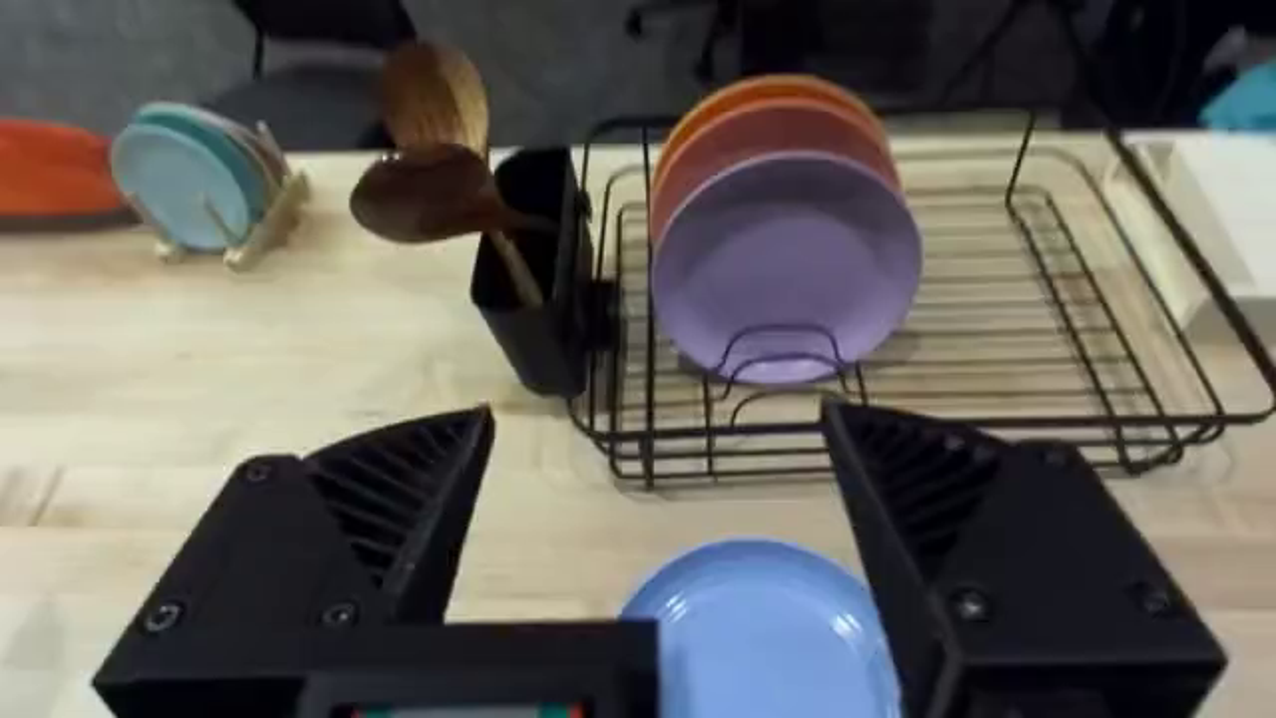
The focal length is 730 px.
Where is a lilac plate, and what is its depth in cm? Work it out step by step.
Location: (786, 260)
Edge pixels: (654, 268), (920, 268)
Size in pixels = 920 - 654 = 266 px
Actual size ≈ 17.4 cm
Depth = focal length * actual size / size in pixels = 730 * 17.4 / 266 = 47.8 cm
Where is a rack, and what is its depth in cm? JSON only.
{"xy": [1117, 328], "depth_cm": 53.5}
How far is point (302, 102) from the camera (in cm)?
159.2
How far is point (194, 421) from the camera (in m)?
0.55
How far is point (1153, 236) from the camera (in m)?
0.59
